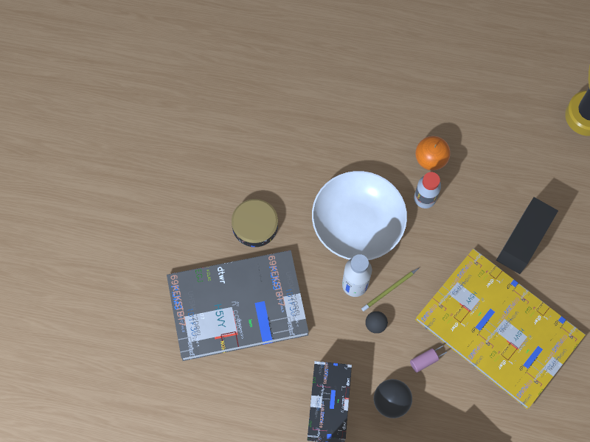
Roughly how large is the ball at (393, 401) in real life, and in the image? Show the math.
Actual size ≈ 6.5 cm
Edge pixels: (393, 379), (393, 418)
Size in pixels = 418 - 379 = 39 px
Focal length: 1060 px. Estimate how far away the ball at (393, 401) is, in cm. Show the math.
Depth = focal length × actual size / size in pixels = 1060 × 6.5 / 39 = 176.7 cm
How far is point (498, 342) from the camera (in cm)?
187.5
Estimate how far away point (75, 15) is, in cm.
210.1
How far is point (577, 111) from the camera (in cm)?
200.0
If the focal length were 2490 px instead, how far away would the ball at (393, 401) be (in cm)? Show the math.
Depth = focal length × actual size / size in pixels = 2490 × 6.5 / 39 = 415.0 cm
